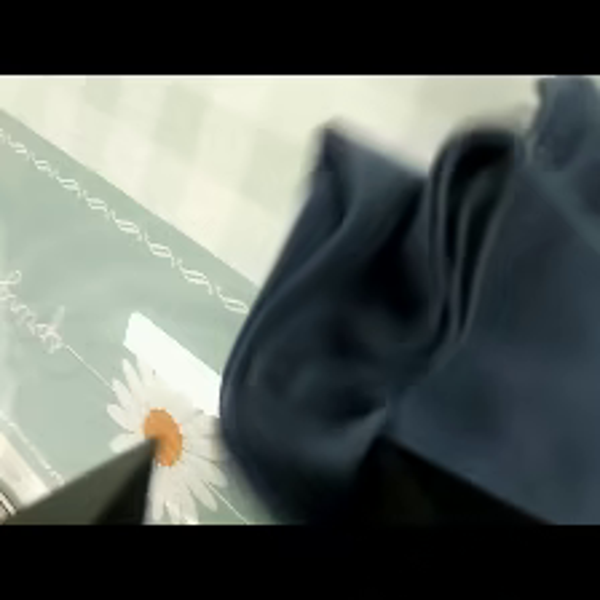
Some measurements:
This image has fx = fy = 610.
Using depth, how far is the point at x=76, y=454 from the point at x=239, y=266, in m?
0.248 m.
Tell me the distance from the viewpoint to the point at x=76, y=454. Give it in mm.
506 mm.
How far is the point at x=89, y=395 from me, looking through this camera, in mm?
478 mm.
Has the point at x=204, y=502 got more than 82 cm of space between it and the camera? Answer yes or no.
No.
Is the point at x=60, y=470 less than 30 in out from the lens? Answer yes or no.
Yes.
